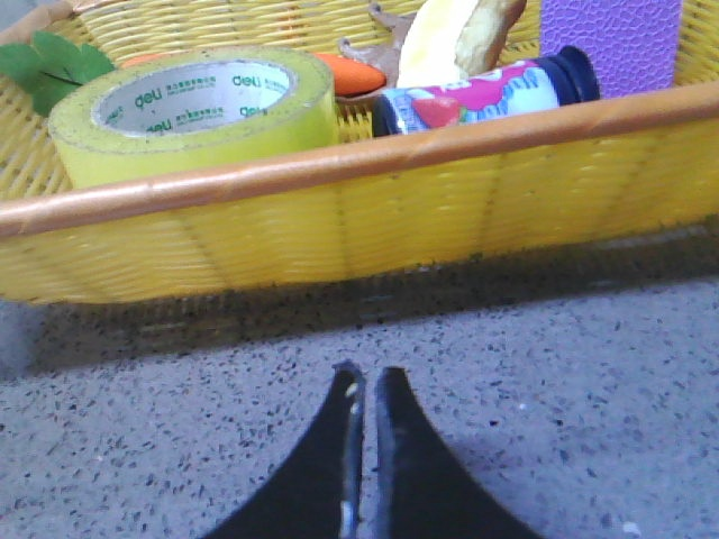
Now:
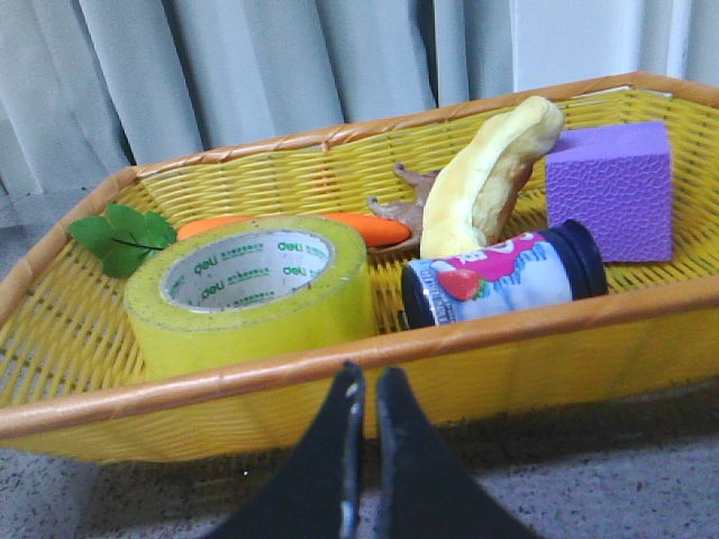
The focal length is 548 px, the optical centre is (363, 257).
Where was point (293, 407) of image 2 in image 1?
[242, 232]
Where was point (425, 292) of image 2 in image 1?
[399, 123]
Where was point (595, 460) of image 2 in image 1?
[573, 302]
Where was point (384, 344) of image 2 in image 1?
[347, 151]
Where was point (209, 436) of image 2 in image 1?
[148, 268]
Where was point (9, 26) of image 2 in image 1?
out of view
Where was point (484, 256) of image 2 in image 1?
[468, 84]
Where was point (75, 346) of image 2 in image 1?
[2, 185]
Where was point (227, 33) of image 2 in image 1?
out of view
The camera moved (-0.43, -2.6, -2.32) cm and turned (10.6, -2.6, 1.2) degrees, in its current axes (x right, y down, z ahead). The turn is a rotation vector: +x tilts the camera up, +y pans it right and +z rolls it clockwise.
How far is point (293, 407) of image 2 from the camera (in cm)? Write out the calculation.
Same point in image 1: (242, 232)
Lens distortion: small
Without the rotation = (242, 232) rotated by (-10.6, 2.6, -1.2) degrees = (267, 336)
Parallax in y = 336 - 407 = -71 px
Pixels from centre = 336 - 257 = 79 px
Depth = (focal length × move down - pixels from centre × move ahead) / parallax = (548 × (-2.6) - 79 × (-2.32)) / (-71) = (-1424.8 - (-183.28)) / (-71) = -1241.52 / (-71) = 17.5 cm
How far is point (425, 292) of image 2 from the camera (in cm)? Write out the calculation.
Same point in image 1: (399, 123)
Lens distortion: small
Without the rotation = (399, 123) rotated by (-10.6, 2.6, -1.2) degrees = (421, 226)
Parallax in y = 226 - 292 = -66 px
Pixels from centre = 226 - 257 = -31 px
Depth = (focal length × move down - pixels from centre × move ahead) / parallax = (548 × (-2.6) - (-31) × (-2.32)) / (-66) = (-1424.8 - 71.92) / (-66) = -1496.72 / (-66) = 22.7 cm
